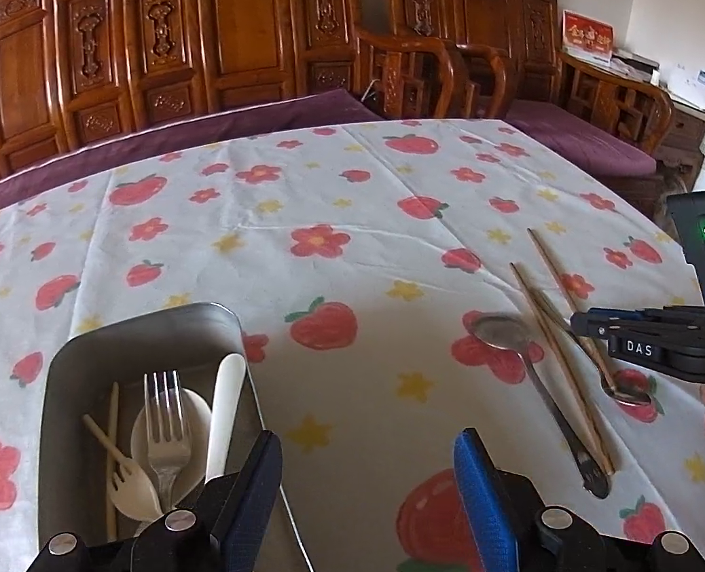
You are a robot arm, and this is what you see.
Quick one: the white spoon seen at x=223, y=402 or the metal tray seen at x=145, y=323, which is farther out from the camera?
metal tray
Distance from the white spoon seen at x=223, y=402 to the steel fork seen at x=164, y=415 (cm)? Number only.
4.4
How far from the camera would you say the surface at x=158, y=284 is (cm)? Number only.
33.4
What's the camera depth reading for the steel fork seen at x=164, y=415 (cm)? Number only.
20.6
